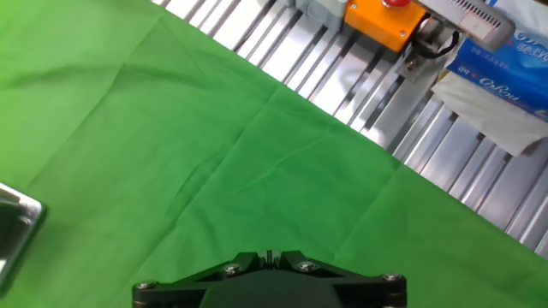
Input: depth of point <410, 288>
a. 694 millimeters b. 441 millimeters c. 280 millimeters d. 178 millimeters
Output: b
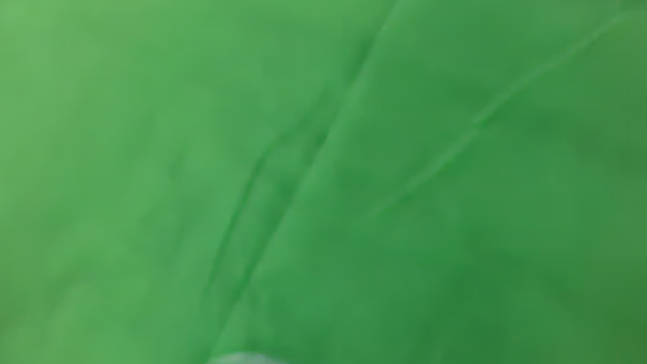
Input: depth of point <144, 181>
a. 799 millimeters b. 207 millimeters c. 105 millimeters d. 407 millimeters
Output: d
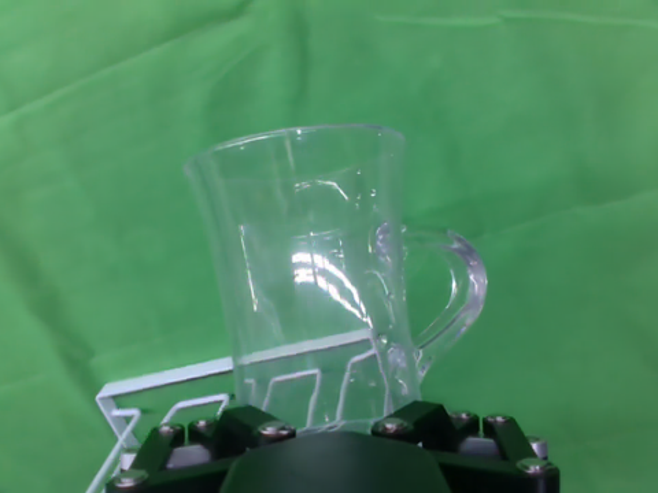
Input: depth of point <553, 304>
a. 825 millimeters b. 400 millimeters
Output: b
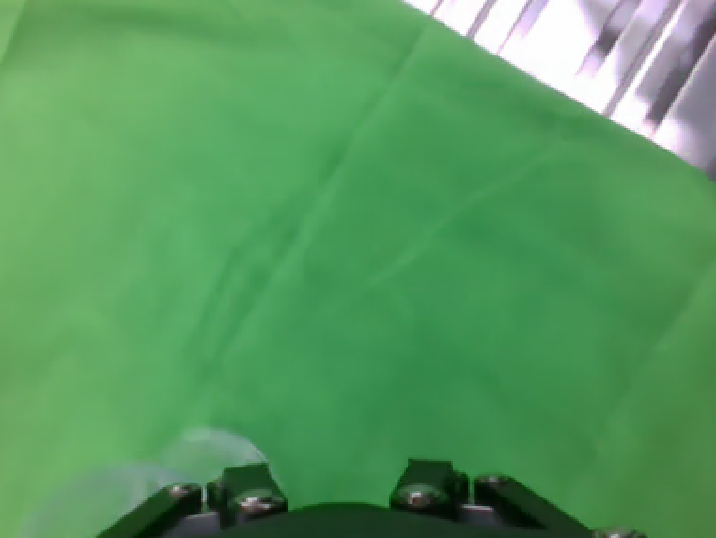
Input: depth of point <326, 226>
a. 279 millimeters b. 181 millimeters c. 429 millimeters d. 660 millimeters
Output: c
